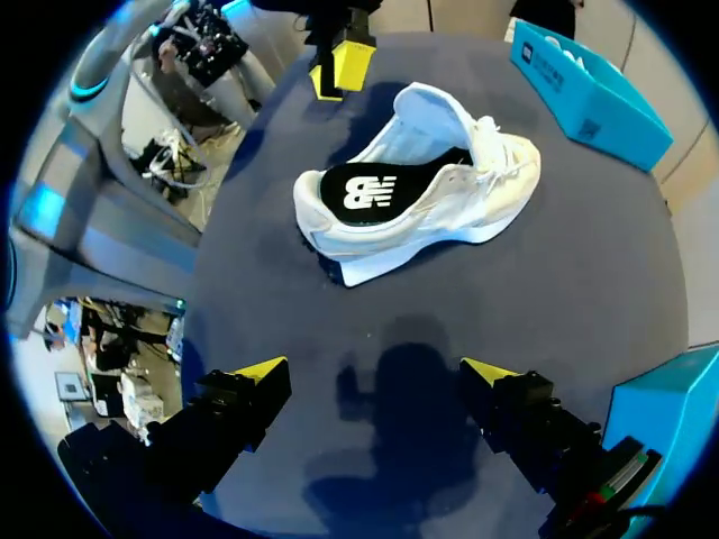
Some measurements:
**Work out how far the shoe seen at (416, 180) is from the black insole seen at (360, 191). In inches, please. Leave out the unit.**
2.6

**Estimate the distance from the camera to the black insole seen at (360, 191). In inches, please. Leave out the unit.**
7.6

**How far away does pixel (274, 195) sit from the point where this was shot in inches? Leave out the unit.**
12.4

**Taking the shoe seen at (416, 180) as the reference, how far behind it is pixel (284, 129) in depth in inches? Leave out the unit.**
5.7

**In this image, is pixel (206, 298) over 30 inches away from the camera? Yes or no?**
no

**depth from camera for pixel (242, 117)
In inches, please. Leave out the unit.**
44.3

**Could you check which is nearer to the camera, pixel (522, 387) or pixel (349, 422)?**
pixel (522, 387)

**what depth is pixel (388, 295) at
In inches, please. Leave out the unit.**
9.8

